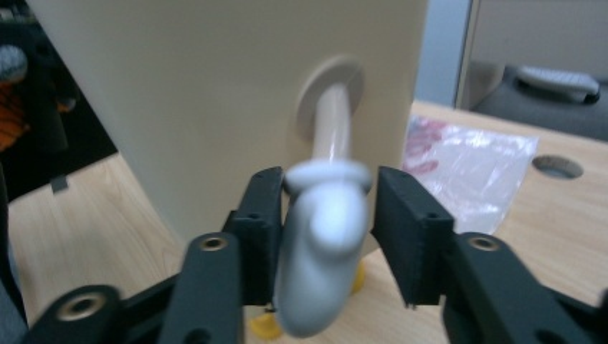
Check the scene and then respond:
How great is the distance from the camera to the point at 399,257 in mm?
83

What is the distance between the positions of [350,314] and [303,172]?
0.209 m

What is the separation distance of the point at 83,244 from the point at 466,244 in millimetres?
435

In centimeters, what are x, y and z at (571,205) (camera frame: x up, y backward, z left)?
(-3.5, -32.1, -27.9)

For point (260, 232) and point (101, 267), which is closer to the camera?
point (260, 232)

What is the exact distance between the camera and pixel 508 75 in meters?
1.911

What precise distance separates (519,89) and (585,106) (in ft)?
1.059

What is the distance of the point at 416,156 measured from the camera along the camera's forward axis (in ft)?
1.385

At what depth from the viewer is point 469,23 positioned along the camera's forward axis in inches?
52.61

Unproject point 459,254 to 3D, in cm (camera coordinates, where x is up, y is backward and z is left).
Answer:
(-1.8, -6.6, -3.3)

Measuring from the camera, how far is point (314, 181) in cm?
9.1

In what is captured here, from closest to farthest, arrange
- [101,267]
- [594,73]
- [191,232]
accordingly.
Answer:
[191,232]
[101,267]
[594,73]

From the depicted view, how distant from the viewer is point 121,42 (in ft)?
0.357

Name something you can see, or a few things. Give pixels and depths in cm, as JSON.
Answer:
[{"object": "knob", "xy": [319, 265], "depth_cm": 8.0}]

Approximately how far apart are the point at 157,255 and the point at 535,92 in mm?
2077

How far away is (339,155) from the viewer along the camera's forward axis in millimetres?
98

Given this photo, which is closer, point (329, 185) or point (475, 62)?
point (329, 185)

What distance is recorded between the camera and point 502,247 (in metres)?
0.067
